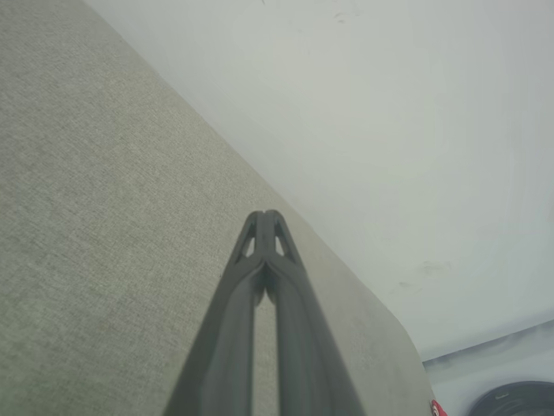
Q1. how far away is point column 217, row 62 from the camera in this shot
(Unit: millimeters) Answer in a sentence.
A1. Measured from the camera, point column 217, row 62 is 558mm away.

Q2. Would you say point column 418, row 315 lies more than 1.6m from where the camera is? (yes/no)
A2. no

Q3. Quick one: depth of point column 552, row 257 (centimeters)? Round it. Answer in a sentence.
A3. The estimated depth of point column 552, row 257 from the camera is 81cm.

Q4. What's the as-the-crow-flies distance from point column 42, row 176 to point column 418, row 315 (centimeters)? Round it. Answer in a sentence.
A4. The Euclidean distance from point column 42, row 176 to point column 418, row 315 measures 110cm.

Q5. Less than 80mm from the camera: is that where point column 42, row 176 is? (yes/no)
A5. no

